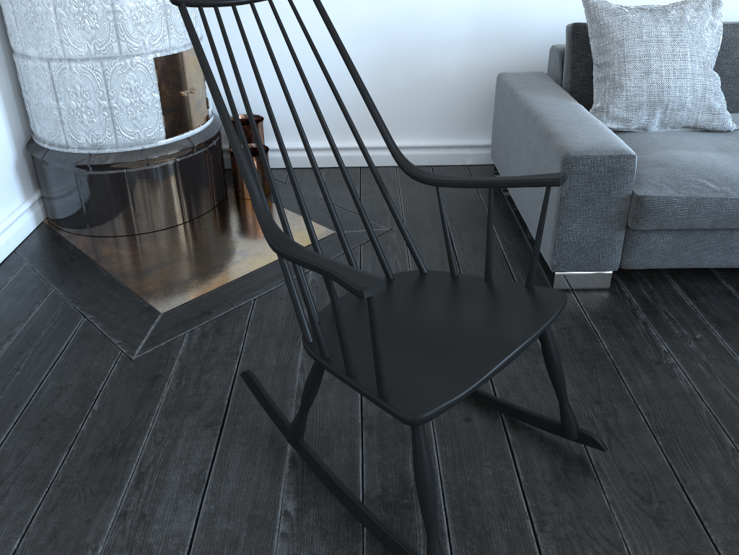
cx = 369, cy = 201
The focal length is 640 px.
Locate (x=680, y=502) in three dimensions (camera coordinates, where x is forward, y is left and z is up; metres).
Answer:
(1.34, -0.66, -0.64)

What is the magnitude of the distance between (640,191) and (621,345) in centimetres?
46

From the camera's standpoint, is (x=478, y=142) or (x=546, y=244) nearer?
(x=546, y=244)

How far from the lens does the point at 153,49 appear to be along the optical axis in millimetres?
2282

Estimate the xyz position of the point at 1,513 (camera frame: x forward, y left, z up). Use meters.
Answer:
(1.34, 0.78, -0.66)

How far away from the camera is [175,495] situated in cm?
138

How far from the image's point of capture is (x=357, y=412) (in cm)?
159

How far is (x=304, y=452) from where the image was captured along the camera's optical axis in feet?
4.73

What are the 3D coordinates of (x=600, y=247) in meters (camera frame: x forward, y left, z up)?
(2.00, -0.72, -0.14)

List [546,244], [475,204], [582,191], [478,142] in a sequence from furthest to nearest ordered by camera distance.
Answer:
[478,142], [475,204], [546,244], [582,191]

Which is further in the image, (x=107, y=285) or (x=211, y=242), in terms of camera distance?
(x=211, y=242)

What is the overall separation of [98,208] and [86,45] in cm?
61

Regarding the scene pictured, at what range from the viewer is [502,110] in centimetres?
267

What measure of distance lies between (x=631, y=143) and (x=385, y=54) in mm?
1167

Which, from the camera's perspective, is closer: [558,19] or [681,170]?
[681,170]

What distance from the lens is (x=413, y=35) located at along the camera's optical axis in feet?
9.35

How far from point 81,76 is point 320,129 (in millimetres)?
1120

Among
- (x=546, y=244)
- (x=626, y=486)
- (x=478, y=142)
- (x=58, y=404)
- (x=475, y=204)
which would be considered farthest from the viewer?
(x=478, y=142)

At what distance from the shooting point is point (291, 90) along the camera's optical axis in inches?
116

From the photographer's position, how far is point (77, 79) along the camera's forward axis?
2224mm

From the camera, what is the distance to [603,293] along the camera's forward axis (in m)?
2.07

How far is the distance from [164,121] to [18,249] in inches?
28.6

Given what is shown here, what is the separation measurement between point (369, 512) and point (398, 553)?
0.10 m
